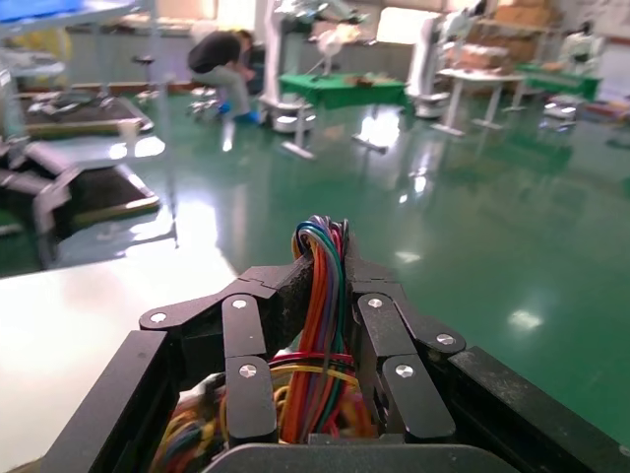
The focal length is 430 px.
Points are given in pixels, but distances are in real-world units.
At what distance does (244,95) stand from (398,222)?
235.9cm

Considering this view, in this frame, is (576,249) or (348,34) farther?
(348,34)

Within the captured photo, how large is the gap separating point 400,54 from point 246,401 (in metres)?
6.27

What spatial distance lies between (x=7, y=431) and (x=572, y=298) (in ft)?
7.89

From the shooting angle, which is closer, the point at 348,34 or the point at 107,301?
the point at 107,301

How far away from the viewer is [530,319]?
6.762 ft

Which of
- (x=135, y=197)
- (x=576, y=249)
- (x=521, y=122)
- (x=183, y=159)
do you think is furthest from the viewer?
(x=521, y=122)

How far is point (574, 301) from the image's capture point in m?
2.21

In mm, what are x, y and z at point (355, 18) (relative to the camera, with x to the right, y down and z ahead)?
(363, -1958, 3875)

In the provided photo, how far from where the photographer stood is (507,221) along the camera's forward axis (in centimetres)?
295.0

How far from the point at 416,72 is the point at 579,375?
4367 millimetres

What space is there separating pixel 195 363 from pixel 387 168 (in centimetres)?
367.7

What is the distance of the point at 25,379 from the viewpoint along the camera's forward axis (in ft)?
2.43

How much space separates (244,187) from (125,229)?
145.1 centimetres

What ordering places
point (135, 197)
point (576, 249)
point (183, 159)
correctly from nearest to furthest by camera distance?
point (135, 197)
point (576, 249)
point (183, 159)

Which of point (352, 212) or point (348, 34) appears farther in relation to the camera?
point (348, 34)

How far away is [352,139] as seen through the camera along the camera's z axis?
4.31m

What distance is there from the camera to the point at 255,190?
3.11 m

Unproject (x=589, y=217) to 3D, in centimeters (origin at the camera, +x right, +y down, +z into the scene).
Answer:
(195.4, -13.6, 309.9)

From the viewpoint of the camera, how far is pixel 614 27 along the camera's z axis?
17.935 ft

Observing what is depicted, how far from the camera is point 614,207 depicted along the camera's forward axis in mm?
3291

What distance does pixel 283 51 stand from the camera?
409.8 centimetres

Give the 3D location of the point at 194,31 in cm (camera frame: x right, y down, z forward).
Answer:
(-123.9, -210.3, 437.0)
